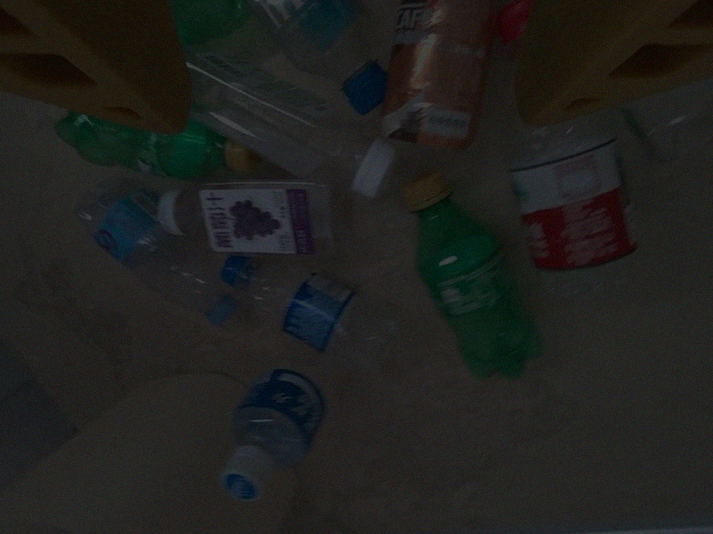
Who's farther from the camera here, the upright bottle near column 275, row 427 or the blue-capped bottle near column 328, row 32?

upright bottle

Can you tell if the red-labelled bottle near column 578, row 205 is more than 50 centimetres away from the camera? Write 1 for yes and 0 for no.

0

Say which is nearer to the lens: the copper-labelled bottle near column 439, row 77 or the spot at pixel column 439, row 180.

copper-labelled bottle near column 439, row 77

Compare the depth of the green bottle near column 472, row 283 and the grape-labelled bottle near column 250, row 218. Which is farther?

grape-labelled bottle

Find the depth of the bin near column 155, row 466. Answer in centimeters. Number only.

35.7

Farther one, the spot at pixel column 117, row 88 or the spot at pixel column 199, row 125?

spot at pixel column 199, row 125

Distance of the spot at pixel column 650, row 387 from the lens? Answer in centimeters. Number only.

34.7

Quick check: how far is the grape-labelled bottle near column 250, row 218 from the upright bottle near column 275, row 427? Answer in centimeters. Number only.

15.8

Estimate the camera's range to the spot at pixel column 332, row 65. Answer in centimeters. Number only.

27.7

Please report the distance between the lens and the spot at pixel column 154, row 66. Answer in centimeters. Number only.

7.9

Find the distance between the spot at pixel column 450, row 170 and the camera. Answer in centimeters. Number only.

31.9

